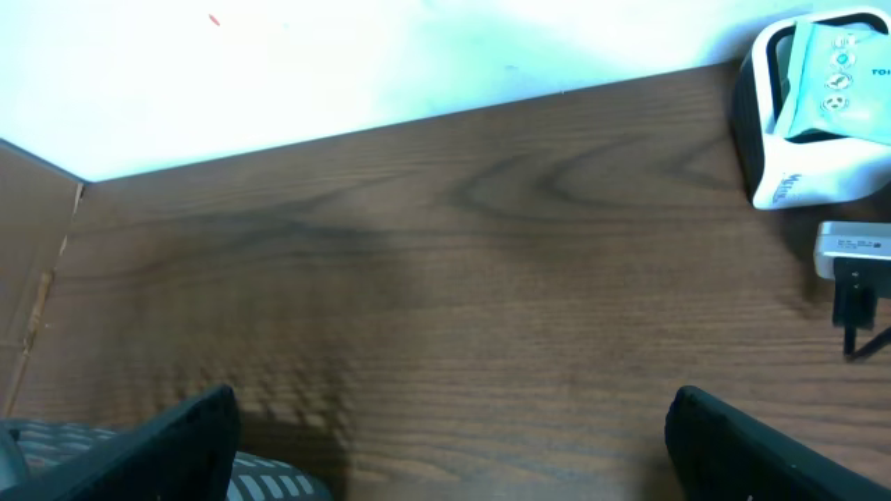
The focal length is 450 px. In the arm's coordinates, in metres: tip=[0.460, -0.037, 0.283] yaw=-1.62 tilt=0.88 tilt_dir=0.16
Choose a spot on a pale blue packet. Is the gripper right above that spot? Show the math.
Pale blue packet: pixel (837, 103)
Where the gripper would land: (535, 433)
Gap right in the picture ≈ 0.226 m
Gap up in the picture ≈ 0.211 m
Picture right, in the arm's axes = (cos(yaw), sin(yaw)) = (cos(-1.62), sin(-1.62)) = (-0.049, -0.999)
Picture up, in the arm's axes = (-sin(yaw), cos(yaw)) = (0.999, -0.049)
Move = gap right × picture right + gap up × picture up = 0.226 × (-0.049, -0.999) + 0.211 × (0.999, -0.049) = (0.200, -0.236) m
Target = tip + move = (0.460, -0.037) + (0.200, -0.236) = (0.660, -0.273) m
Distance to move = √(0.200² + (-0.236)²) = 0.309 m
Lined up (within 0.02 m)? 0.309 ≥ 0.02, so no
